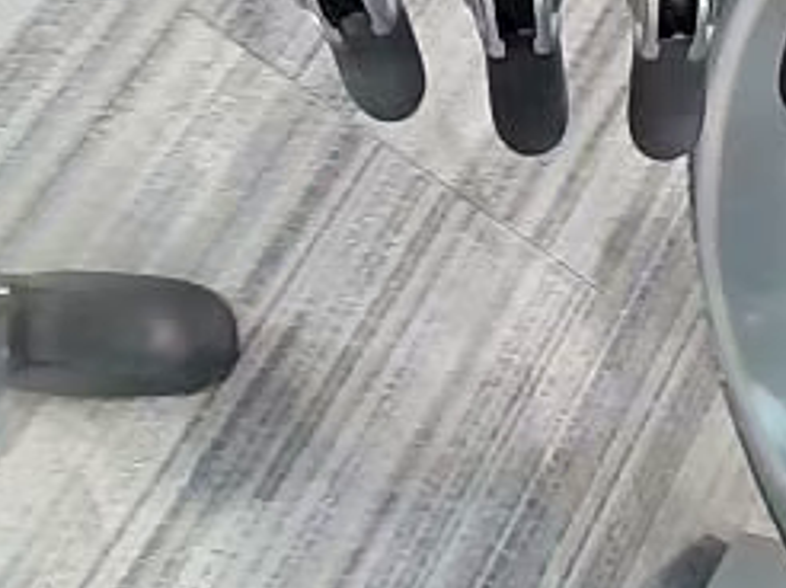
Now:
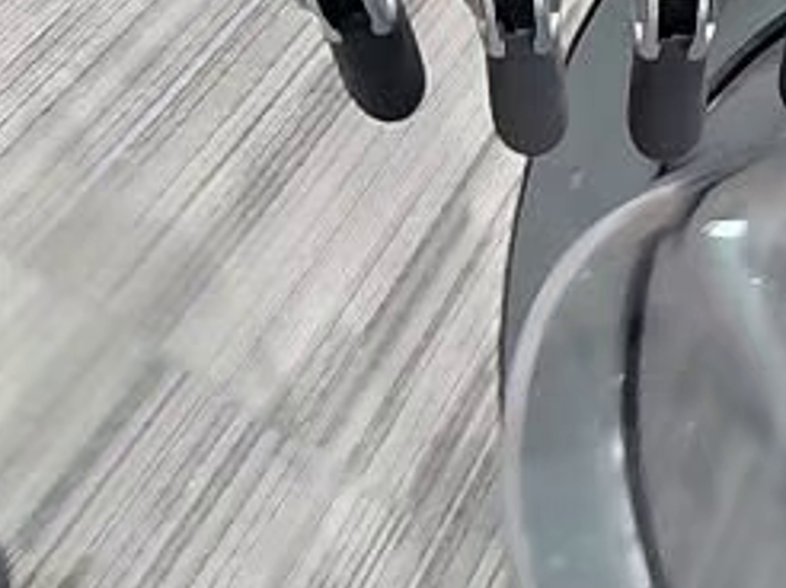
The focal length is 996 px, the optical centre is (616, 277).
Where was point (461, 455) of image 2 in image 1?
[645, 234]
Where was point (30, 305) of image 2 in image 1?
[232, 74]
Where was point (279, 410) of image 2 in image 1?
[467, 183]
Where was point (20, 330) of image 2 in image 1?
[227, 99]
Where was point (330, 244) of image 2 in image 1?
hidden
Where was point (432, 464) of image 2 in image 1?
[616, 243]
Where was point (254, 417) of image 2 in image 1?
[444, 189]
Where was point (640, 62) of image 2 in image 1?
on the gripper
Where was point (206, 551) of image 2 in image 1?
[407, 313]
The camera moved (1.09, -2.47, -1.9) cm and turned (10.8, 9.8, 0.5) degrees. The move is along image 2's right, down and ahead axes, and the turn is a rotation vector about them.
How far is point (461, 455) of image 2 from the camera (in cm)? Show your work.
In image 1: (645, 234)
Lens distortion: small
With the camera's turn undone = (645, 234) rotated by (-10.8, -9.8, -0.5) degrees = (473, 424)
Shift in y = 424 - 455 = -31 px
Pixels from centre = 424 - 277 = 147 px
Depth = (focal length · move down - pixels from centre · move ahead) / shift = (996 · (-2.47) - 147 · (-1.9)) / (-31) = (-2460.12 - (-279.3)) / (-31) = -2180.82 / (-31) = 70.3 cm
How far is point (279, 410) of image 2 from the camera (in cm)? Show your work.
In image 1: (467, 183)
Lens distortion: small
With the camera's turn undone = (467, 183) rotated by (-10.8, -9.8, -0.5) degrees = (286, 374)
Shift in y = 374 - 410 = -36 px
Pixels from centre = 374 - 277 = 97 px
Depth = (focal length · move down - pixels from centre · move ahead) / shift = (996 · (-2.47) - 97 · (-1.9)) / (-36) = (-2460.12 - (-184.3)) / (-36) = -2275.82 / (-36) = 63.2 cm
